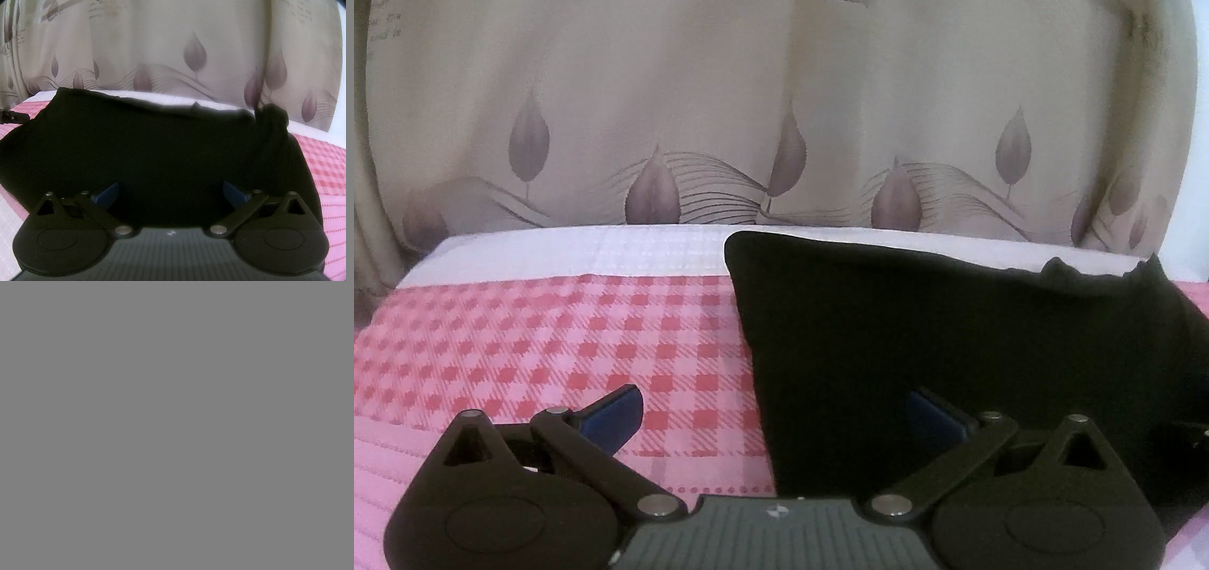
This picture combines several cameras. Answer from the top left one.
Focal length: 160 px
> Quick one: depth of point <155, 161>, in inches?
It's 5.8 in away.
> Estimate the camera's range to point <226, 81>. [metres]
Point <226, 81> sits about 0.331 m away.
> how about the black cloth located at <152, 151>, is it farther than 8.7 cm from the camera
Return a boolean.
True
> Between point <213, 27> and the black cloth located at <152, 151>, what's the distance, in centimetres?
30.0 cm
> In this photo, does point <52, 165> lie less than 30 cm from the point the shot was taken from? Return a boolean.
True
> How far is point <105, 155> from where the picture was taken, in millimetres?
Maybe 152 mm.
